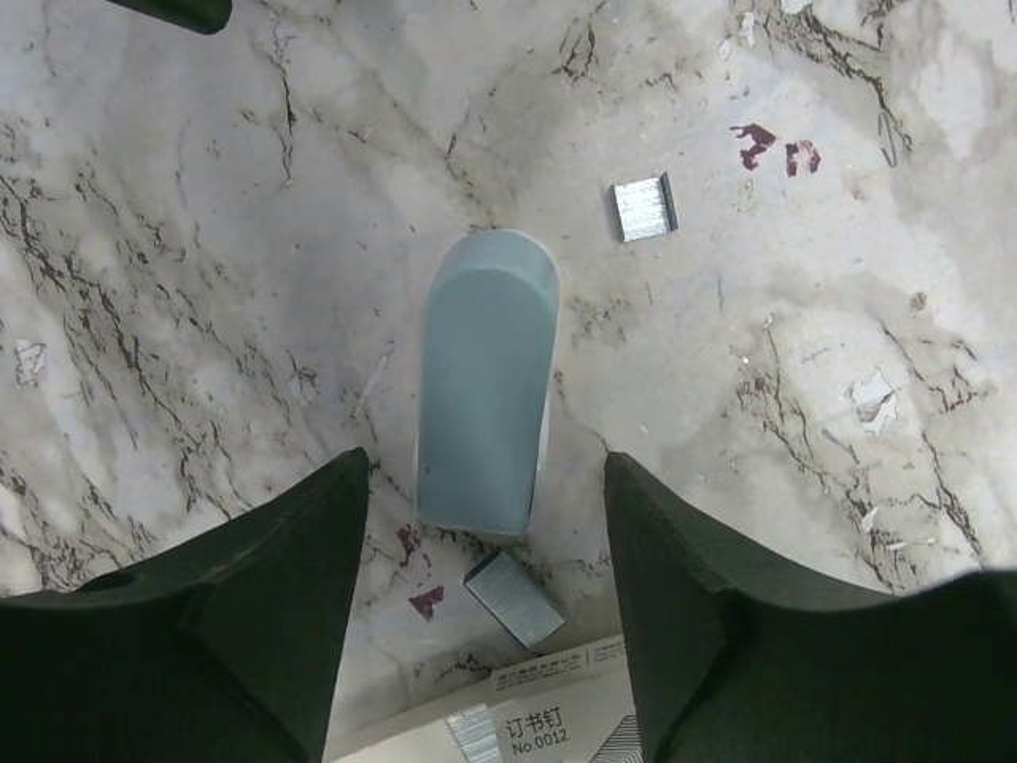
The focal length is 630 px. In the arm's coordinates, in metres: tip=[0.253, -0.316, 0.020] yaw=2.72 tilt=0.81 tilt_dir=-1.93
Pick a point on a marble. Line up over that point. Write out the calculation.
Marble: pixel (234, 207)
Spot straight below the gripper: (485, 468)
Error right in the image ≈ -0.061 m
Error up in the image ≈ 0.062 m
Image right, in the arm's axes = (cos(yaw), sin(yaw)) = (cos(2.72), sin(2.72)) = (-0.912, 0.409)
Image up, in the arm's axes = (-sin(yaw), cos(yaw)) = (-0.409, -0.912)
Move = error right * image right + error up * image up = -0.061 * (-0.912, 0.409) + 0.062 * (-0.409, -0.912) = (0.030, -0.081) m
New position = tip + move = (0.253, -0.316) + (0.030, -0.081) = (0.283, -0.397) m
Distance to move = sqrt(0.030^2 + (-0.081)^2) = 0.086 m
Lined up before moving (within 0.02 m)? 0.086 >= 0.02, so no
